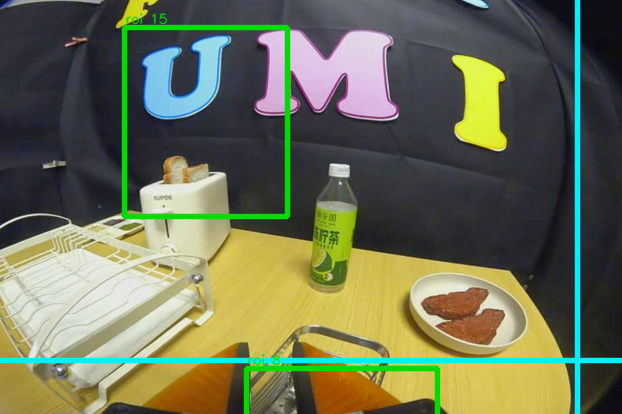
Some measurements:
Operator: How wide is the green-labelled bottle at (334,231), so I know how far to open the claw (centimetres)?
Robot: 5.5
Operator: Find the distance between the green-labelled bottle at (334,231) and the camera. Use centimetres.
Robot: 35.2
